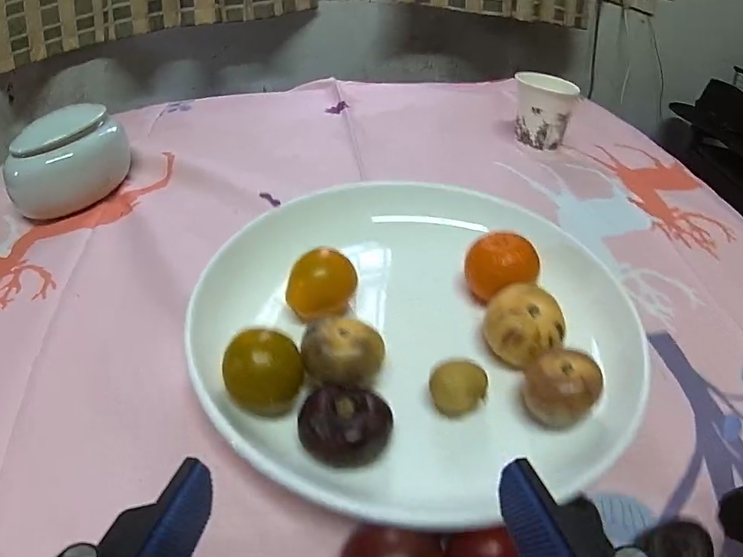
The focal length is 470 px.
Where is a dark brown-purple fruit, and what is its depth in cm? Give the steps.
Position in the image: (343, 425)
Endpoints: (298, 419), (390, 434)
Size in pixels = sqrt((390 - 298)^2 + (434 - 419)^2) = 93 px
Real size: about 4.1 cm
Distance = focal length * real size / size in pixels = 470 * 4.1 / 93 = 20.7 cm
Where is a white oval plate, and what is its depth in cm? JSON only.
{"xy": [407, 238], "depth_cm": 32.4}
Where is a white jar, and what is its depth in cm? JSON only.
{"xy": [70, 158], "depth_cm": 35.2}
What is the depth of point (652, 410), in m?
0.234
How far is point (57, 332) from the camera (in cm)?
27.0
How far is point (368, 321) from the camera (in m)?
0.277
